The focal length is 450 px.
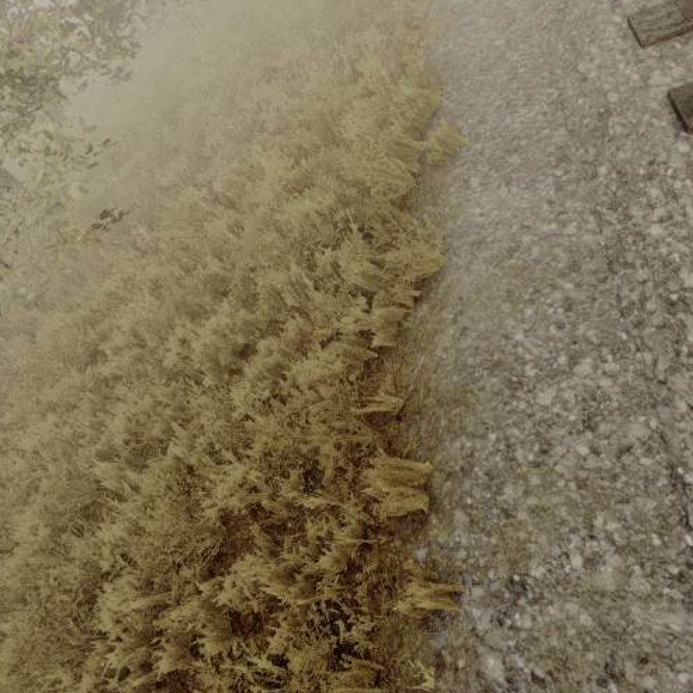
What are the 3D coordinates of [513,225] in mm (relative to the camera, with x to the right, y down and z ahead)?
(1164, -853, 3128)

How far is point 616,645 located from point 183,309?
4172mm

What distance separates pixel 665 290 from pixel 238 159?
5.54 m

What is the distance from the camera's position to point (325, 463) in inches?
113

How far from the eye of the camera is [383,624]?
9.00 feet

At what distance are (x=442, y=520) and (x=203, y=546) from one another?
171 cm

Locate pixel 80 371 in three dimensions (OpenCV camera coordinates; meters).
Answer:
(-3.28, 0.30, 5.48)

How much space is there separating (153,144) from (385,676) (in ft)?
25.7

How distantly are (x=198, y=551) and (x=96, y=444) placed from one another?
6.49ft

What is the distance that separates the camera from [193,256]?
5.32 metres

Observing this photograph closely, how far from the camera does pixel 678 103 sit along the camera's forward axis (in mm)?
2778

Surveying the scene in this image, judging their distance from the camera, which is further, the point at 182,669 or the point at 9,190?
the point at 9,190

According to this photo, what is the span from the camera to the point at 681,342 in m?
2.23

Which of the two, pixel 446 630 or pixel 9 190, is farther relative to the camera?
pixel 9 190

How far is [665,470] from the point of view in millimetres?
2091

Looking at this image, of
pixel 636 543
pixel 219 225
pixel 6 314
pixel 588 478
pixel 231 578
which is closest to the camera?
pixel 636 543

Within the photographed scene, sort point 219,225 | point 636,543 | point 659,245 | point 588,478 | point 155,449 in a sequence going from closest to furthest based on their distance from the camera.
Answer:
point 636,543, point 588,478, point 659,245, point 155,449, point 219,225

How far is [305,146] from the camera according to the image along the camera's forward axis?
5494 millimetres

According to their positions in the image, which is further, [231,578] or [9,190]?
[9,190]

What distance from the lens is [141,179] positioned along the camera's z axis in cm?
752

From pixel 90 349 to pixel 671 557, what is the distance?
5942 millimetres

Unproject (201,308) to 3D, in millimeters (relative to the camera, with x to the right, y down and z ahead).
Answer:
(-1562, -420, 4778)

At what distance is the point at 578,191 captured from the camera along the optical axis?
3.03 meters
